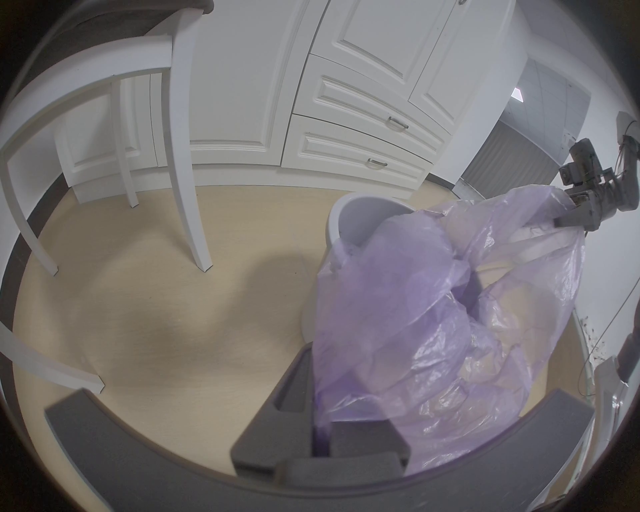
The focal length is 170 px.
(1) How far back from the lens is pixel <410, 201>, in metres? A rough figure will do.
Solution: Roughly 0.96 metres from the viewpoint.
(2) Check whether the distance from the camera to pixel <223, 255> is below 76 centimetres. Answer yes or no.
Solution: yes
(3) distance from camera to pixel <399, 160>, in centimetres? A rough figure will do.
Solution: Looks like 69 centimetres.
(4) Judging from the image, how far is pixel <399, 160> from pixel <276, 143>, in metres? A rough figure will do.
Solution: The distance is about 0.55 metres.
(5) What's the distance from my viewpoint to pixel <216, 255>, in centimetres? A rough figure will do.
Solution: It's 36 centimetres away.
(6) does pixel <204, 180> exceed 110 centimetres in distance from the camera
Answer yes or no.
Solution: no
